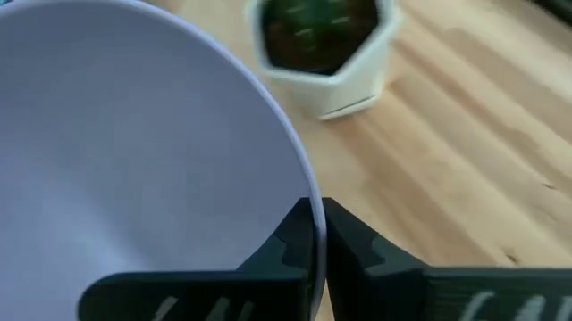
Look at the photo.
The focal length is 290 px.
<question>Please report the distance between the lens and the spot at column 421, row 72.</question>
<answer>37.0 centimeters</answer>
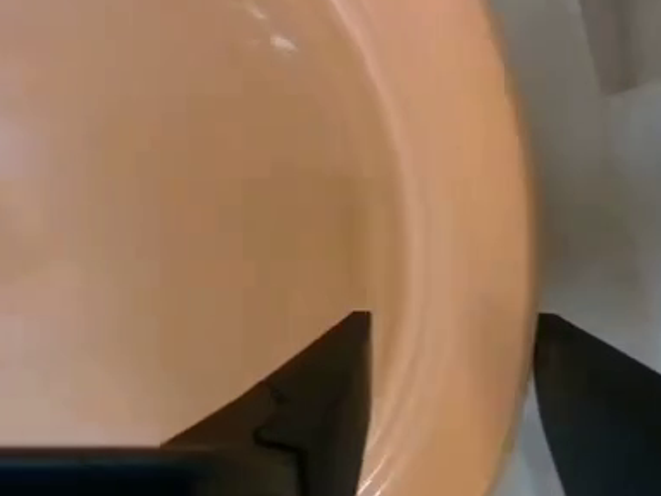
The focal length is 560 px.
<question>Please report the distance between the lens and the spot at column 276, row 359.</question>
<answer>14.4 centimeters</answer>
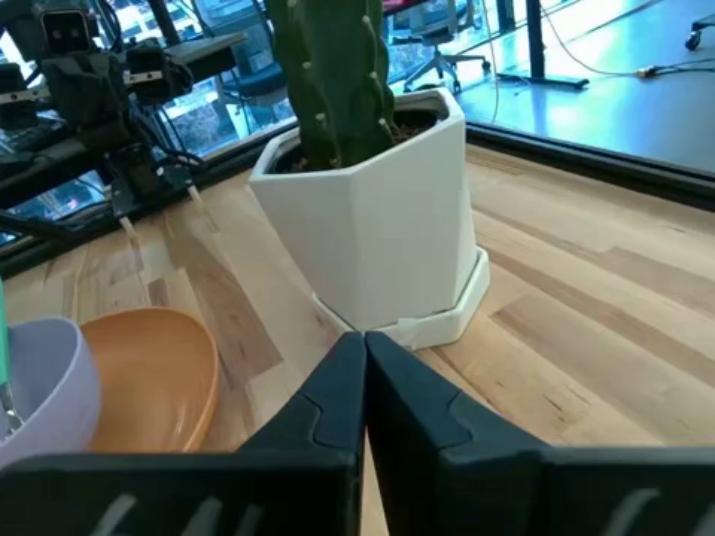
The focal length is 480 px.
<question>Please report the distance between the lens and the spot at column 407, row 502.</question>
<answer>7.3 centimeters</answer>
